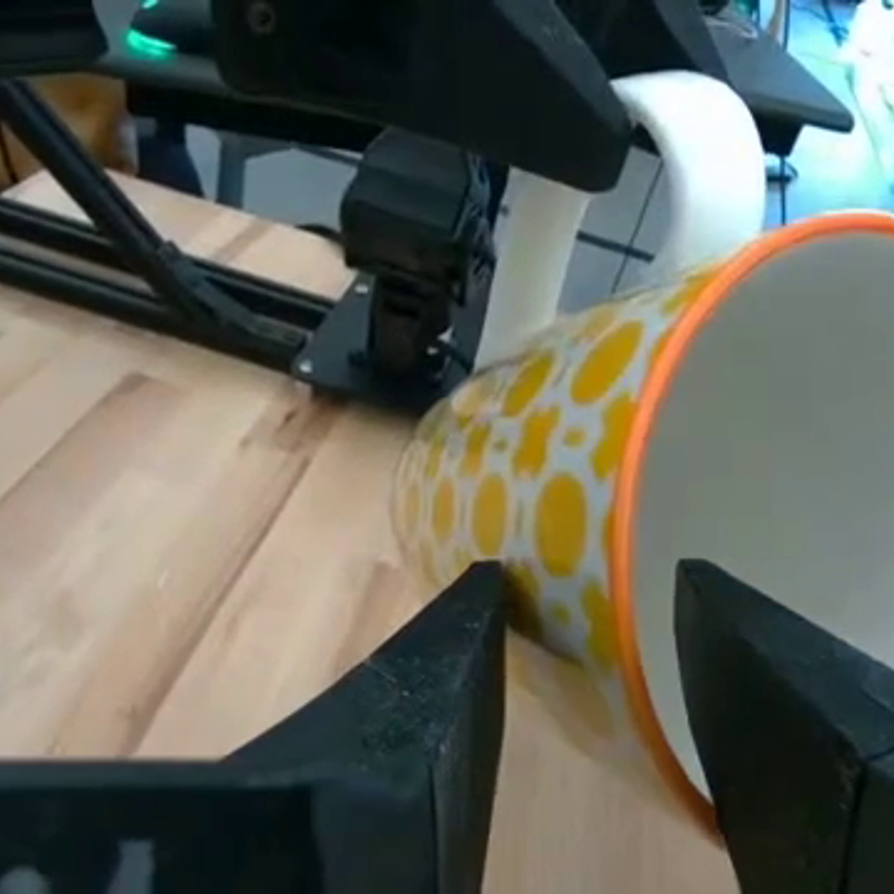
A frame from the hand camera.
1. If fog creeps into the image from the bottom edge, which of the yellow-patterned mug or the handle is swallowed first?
the yellow-patterned mug
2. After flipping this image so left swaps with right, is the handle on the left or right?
left
